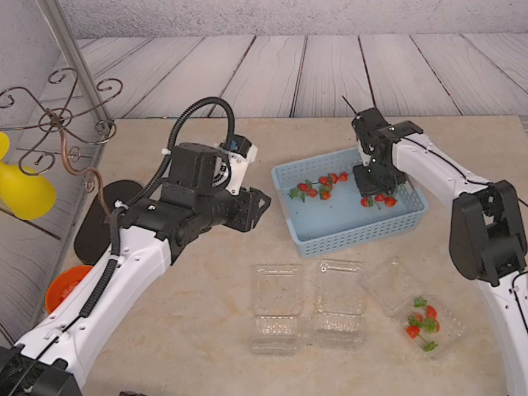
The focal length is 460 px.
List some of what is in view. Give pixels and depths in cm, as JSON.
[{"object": "dark wire jewellery stand", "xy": [59, 116], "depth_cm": 80.2}, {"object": "yellow plastic goblet", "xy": [25, 191], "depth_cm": 78.9}]
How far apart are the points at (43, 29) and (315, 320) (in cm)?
84.4
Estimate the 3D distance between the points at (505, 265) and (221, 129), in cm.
79.2
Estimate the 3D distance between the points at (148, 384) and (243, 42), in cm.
74.5
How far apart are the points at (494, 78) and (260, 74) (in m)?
0.595
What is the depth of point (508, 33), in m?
1.081
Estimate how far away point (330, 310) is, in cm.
89.9
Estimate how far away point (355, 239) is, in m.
0.962
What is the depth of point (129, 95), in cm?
121.1
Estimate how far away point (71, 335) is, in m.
0.437
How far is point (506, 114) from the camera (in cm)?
126.1
